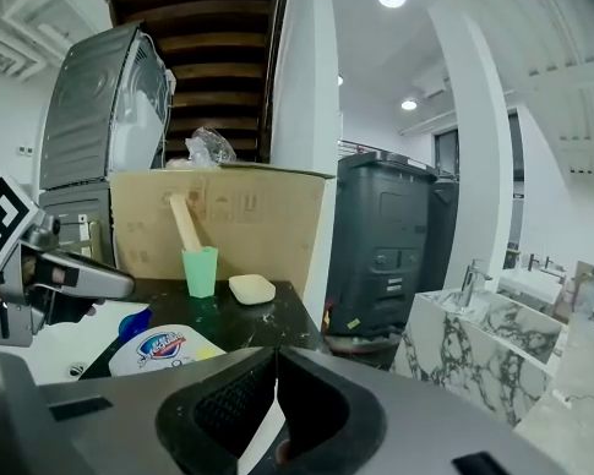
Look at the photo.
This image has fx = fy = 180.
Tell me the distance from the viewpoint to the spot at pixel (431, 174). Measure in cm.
approximately 83.2 cm
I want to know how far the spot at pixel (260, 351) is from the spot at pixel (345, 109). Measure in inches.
approximately 206.6 in
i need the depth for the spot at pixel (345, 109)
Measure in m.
approximately 4.080 m
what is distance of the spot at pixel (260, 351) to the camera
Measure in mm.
approximately 90 mm
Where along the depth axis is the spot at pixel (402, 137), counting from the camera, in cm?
approximately 455.0 cm
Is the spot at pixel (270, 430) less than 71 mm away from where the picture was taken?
no
